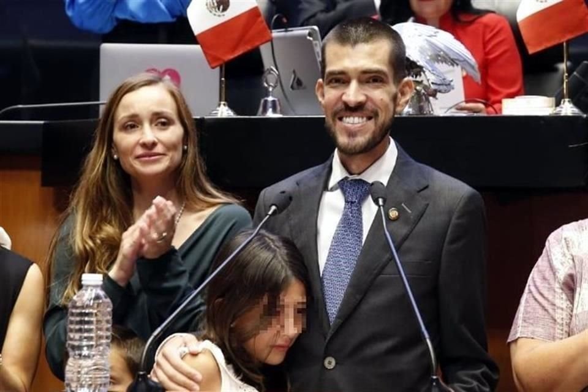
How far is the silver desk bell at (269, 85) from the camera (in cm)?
724.6
